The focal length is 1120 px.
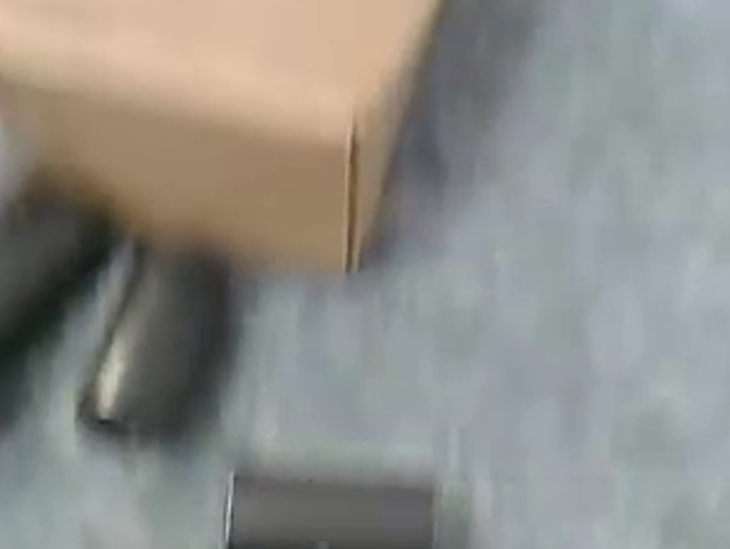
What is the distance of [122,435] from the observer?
202mm

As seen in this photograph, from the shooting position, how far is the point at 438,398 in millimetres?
212

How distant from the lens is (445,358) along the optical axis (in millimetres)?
217

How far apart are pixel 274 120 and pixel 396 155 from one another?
0.189 ft

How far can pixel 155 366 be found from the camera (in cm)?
20.1

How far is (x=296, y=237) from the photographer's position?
0.699 feet

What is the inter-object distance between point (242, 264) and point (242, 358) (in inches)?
0.83

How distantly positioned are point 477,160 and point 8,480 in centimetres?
11.6

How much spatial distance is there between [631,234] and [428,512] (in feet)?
0.285

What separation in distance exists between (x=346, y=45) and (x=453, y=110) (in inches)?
1.25

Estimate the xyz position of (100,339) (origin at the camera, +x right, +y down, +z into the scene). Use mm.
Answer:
(-48, 12, 209)

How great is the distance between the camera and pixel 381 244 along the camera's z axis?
0.232m

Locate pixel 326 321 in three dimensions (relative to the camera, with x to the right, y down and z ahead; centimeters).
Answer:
(-0.8, 0.9, 22.2)

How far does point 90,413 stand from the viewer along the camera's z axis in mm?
199

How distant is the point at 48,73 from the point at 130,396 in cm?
5.6

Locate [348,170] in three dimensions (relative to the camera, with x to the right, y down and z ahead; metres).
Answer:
(-0.003, -0.018, 0.197)

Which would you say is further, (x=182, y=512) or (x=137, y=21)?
(x=137, y=21)

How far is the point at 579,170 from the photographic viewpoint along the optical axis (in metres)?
0.246

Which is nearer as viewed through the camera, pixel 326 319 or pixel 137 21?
pixel 326 319

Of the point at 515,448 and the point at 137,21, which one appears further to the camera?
the point at 137,21

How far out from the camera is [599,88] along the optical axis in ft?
0.858
